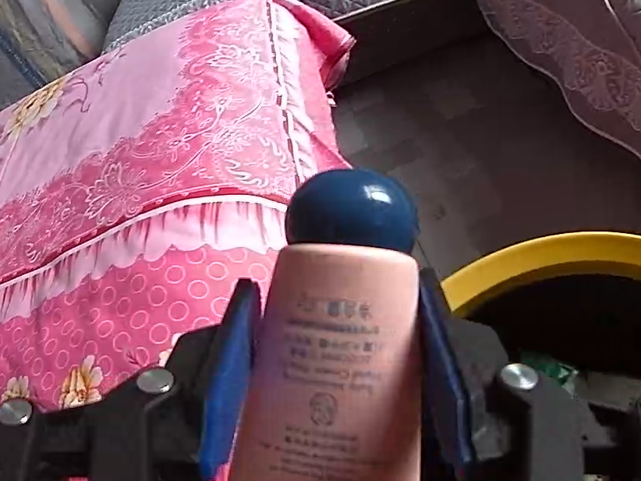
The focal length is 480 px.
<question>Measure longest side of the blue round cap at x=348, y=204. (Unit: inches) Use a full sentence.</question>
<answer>The real-world length of the blue round cap at x=348, y=204 comes to approximately 1.2 in.</answer>
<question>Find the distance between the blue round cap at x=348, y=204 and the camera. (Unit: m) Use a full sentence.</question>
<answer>The camera is separated from the blue round cap at x=348, y=204 by 0.107 m.</answer>
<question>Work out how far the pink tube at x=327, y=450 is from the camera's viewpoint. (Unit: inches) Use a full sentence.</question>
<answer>The camera sees the pink tube at x=327, y=450 at a depth of 3.7 in.</answer>
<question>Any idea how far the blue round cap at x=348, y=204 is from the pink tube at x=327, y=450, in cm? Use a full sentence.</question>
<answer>The blue round cap at x=348, y=204 and the pink tube at x=327, y=450 sit about 5.7 cm from each other.</answer>
